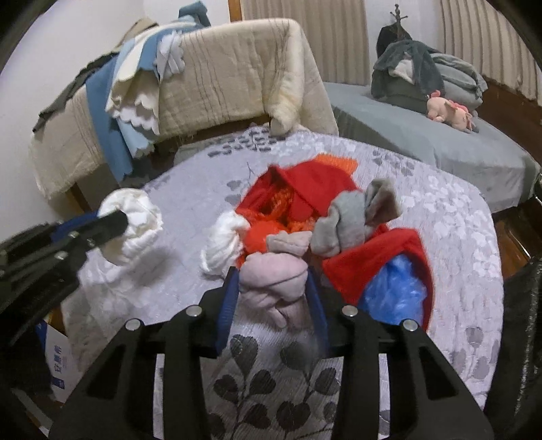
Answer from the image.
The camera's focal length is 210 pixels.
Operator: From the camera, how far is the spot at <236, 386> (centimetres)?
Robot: 11.2 centimetres.
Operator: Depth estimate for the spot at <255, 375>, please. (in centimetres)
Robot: 11.8 centimetres.
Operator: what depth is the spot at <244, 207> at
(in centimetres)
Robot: 22.0 centimetres.
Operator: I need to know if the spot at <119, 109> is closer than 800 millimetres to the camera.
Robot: Yes.
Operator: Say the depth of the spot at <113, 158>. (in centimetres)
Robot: 37.3 centimetres.
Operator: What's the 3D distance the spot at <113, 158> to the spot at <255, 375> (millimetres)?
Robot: 520 millimetres.
